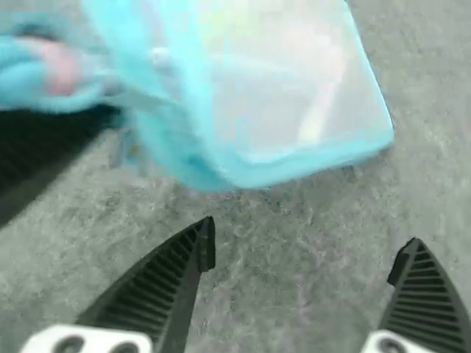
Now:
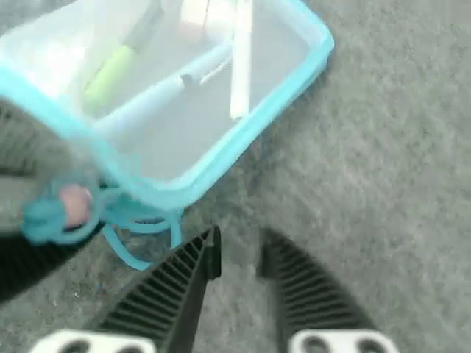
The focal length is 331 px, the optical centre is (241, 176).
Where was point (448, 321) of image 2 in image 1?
out of view
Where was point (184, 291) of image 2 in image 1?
on the gripper
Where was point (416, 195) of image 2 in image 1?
out of view
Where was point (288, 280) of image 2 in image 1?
on the gripper
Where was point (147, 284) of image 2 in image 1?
on the gripper
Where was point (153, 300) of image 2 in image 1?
on the gripper
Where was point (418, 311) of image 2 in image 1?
out of view
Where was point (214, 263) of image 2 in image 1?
on the gripper
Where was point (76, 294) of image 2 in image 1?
out of view
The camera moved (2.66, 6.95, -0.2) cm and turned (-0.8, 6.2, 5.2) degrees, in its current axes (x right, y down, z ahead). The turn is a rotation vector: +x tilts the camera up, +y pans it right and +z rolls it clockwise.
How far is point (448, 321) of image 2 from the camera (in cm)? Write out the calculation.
In image 1: out of view, so can't triangulate
Estimated depth ≈ 22.4 cm
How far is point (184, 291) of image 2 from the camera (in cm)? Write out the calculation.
In image 1: it moves with the camera, so can't triangulate
Estimated depth ≈ 10.1 cm
